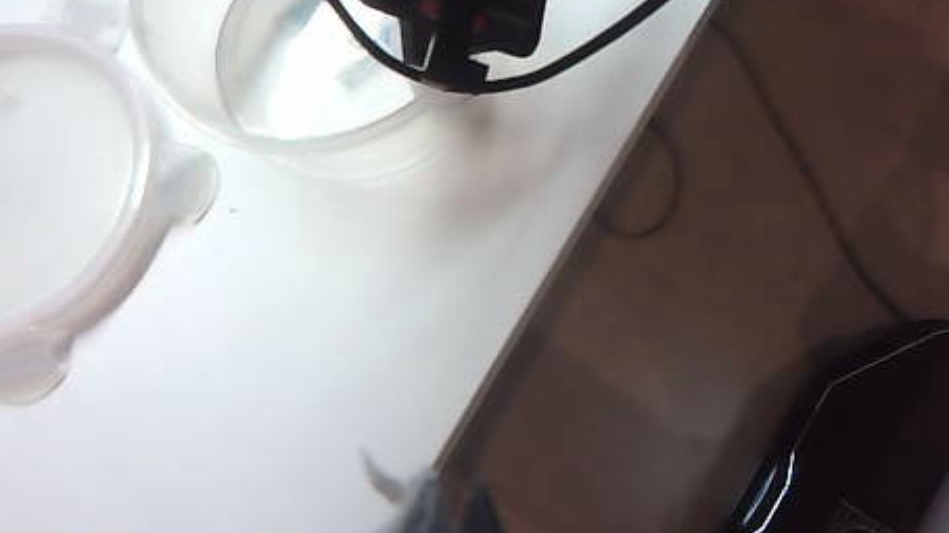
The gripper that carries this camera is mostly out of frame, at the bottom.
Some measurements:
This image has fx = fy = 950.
**Question:** What left-right shift would put the TCP in line with the lid, in centimeters? Round it. Just the number. Count right as positive.
**Answer:** -25

**Question:** Compute the distance along the gripper's forward axis from the finger tips to the lid. Report lengths in centimeters. Round it. Just the number.
**Answer:** 32

**Question:** how far r the fingers from the box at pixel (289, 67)
Report lengths in centimeters. Round it. Just the number.
**Answer:** 39

